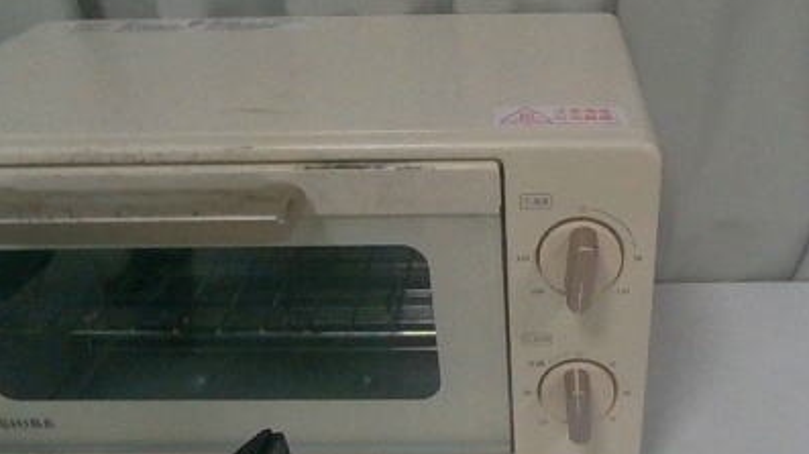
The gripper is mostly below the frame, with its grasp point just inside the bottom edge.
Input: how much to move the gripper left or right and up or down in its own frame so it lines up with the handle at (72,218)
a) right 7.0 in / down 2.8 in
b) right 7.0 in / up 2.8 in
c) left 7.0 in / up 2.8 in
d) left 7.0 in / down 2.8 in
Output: d
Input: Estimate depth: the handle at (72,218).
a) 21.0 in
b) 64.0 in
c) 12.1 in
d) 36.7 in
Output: c
